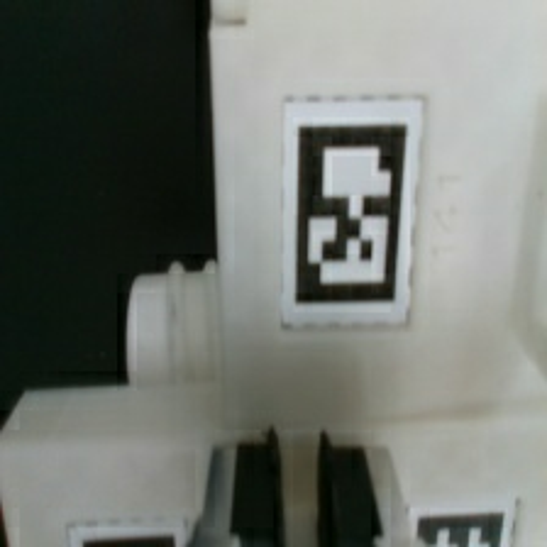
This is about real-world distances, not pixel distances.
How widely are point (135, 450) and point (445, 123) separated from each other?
0.07 meters

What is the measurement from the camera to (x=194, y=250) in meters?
0.13

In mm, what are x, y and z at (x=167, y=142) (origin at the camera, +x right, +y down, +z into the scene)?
(-36, -23, 125)

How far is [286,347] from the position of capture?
0.08 metres

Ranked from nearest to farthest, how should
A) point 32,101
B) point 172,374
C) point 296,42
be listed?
point 296,42
point 172,374
point 32,101

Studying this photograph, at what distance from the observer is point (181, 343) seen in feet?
0.31

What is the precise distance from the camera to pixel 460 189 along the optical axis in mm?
72

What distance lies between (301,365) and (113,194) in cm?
8.1

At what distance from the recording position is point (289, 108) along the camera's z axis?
2.65 inches

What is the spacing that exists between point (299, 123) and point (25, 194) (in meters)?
0.10

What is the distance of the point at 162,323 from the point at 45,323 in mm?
65

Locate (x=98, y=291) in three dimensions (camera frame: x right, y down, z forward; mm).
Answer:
(-62, 4, 133)

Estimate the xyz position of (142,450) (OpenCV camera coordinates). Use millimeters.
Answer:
(-25, 19, 71)

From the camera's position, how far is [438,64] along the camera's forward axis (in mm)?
67

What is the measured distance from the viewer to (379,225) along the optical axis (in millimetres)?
73

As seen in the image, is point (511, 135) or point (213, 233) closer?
point (511, 135)

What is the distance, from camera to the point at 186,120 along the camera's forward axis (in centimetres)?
12.3

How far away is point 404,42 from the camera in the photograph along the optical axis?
2.61 inches

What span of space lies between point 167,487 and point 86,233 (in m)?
0.08

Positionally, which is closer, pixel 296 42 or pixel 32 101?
pixel 296 42

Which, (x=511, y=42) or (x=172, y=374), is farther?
(x=172, y=374)

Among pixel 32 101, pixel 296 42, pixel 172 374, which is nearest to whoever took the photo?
pixel 296 42
